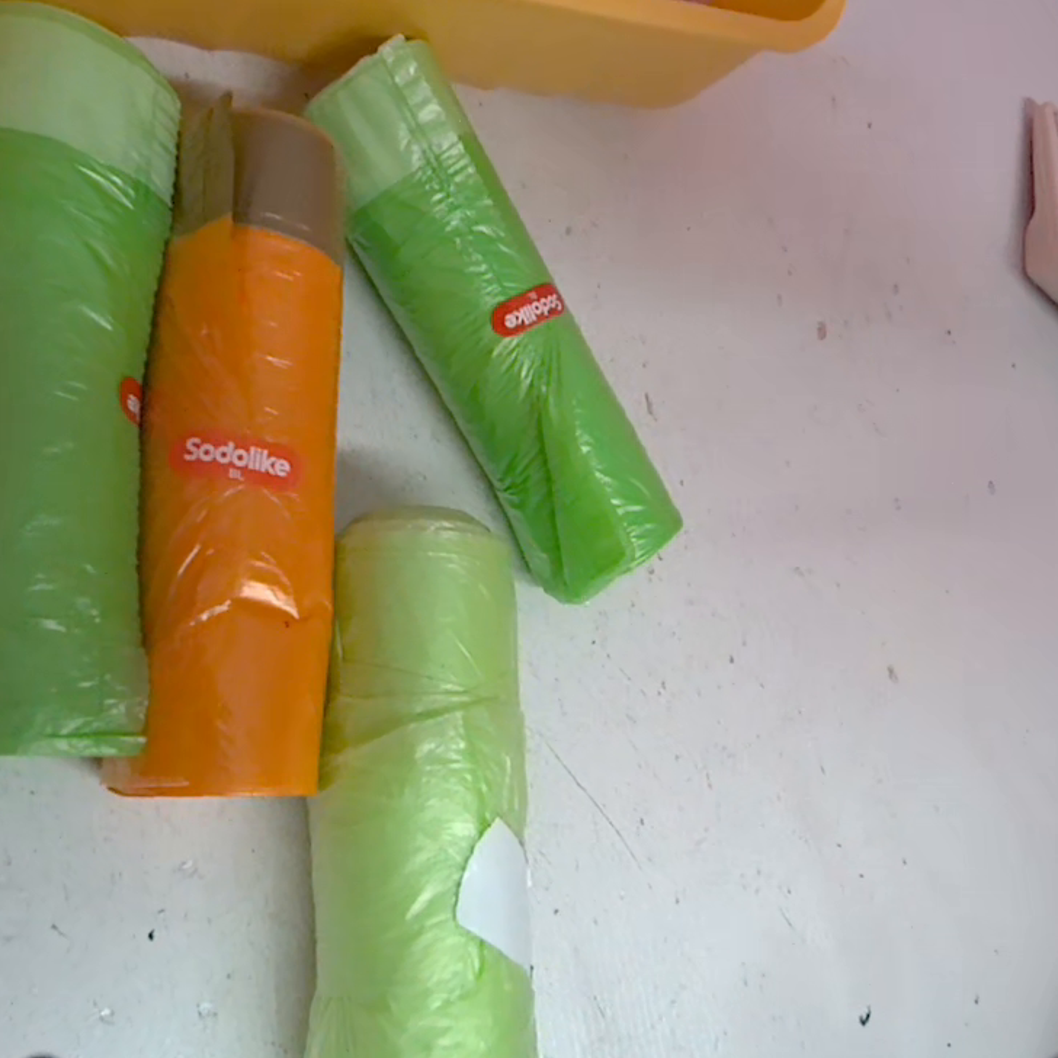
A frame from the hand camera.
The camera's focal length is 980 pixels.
Scanning the image column by column from left to right, which do you reach first, the angled green roll near column 54, row 157 or the orange roll near column 247, row 303? the angled green roll
If I put my fingers on the right side of the angled green roll near column 54, row 157, from the camera's view, are they between the angled green roll near column 54, row 157 and the orange roll near column 247, row 303? yes
